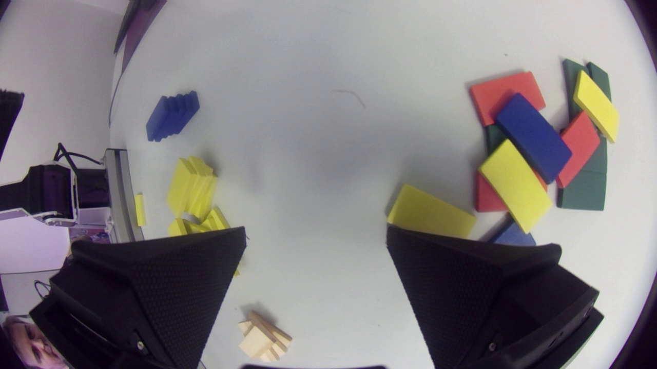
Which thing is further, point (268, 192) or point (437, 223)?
point (268, 192)

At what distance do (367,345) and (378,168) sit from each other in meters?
0.112

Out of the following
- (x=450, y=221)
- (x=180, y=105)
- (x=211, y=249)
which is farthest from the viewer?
(x=180, y=105)

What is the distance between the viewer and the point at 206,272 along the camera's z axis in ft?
0.238

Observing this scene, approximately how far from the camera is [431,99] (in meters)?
0.106

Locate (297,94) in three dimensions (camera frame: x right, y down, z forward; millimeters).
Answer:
(-13, -49, 140)

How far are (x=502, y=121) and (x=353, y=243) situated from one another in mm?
99

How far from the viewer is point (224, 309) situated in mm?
173

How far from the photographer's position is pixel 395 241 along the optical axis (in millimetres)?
103

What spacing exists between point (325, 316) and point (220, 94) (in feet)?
0.598

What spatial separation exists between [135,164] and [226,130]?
0.691 feet

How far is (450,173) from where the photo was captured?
0.336ft

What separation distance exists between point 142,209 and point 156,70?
18.9 centimetres

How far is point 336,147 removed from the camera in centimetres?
12.9

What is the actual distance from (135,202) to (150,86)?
0.162 metres

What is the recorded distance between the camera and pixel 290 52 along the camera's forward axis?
14.3cm

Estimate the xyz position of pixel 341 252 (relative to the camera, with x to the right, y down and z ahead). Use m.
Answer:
(0.012, 0.045, 0.127)

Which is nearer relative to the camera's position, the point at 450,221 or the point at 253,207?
the point at 450,221

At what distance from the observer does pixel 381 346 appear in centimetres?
11.4

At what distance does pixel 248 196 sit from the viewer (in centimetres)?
15.6

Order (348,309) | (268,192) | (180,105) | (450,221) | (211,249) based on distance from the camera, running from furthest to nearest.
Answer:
(180,105) → (268,192) → (348,309) → (450,221) → (211,249)

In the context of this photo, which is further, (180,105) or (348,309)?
(180,105)

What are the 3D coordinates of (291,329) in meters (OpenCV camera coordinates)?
(-0.020, 0.113, 0.142)
